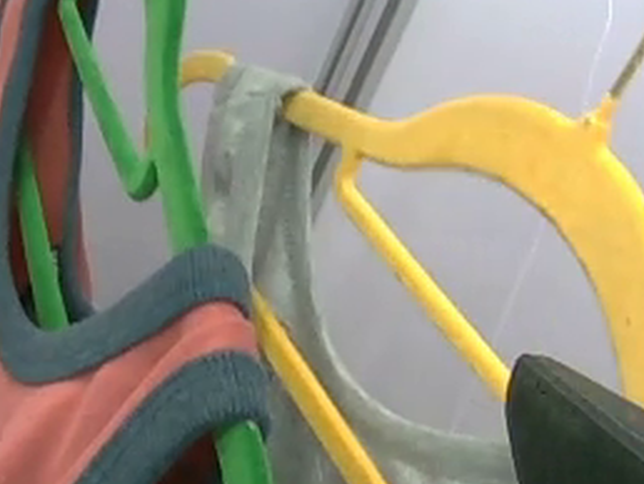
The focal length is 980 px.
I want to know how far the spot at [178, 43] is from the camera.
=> About 10.2in.
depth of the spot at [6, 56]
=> About 14.6in.
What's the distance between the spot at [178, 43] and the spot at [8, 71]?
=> About 5.3in.
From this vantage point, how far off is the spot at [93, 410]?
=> About 8.8in.
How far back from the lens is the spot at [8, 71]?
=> About 14.4in.
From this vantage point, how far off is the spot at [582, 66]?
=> About 20.3in.
